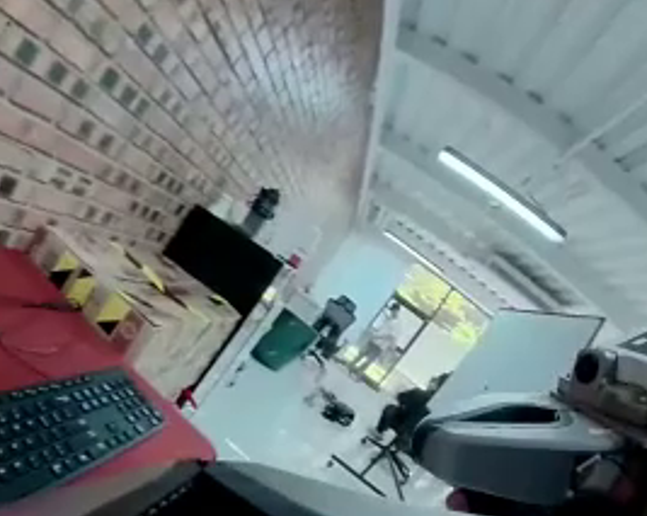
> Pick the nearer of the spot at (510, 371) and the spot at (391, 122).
the spot at (510, 371)
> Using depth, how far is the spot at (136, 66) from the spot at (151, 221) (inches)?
roughly 21.1 inches
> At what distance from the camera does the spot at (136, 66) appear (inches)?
roughly 26.8 inches
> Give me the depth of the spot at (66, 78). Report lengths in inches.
roughly 21.0 inches
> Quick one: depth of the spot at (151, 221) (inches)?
roughly 42.9 inches
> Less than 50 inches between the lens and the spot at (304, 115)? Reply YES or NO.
NO
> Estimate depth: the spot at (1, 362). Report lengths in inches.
roughly 12.8 inches
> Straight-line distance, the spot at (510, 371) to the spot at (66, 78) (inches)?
roughly 90.7 inches
